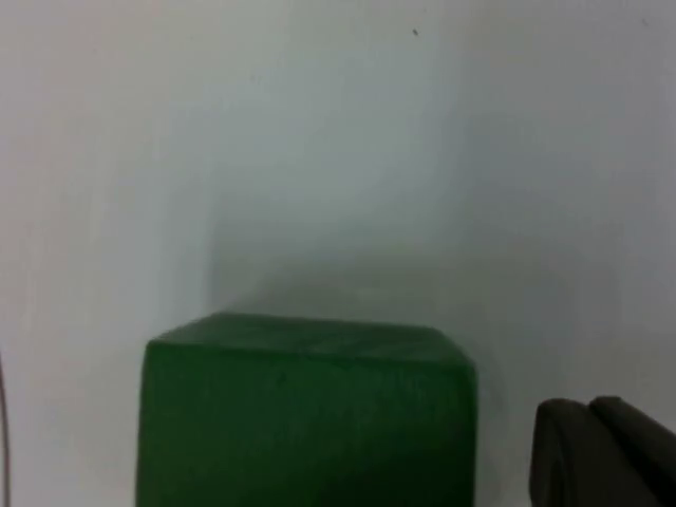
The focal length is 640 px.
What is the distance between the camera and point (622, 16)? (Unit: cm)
Point (622, 16) sits about 14.6 cm away.
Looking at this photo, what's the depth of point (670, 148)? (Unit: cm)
That's 14.5 cm.
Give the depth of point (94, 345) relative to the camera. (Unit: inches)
Somewhere near 5.9 in.
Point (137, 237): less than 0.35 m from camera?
yep
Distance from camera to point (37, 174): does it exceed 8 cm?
yep
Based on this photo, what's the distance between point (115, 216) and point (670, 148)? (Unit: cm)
I'd say 12.7 cm.
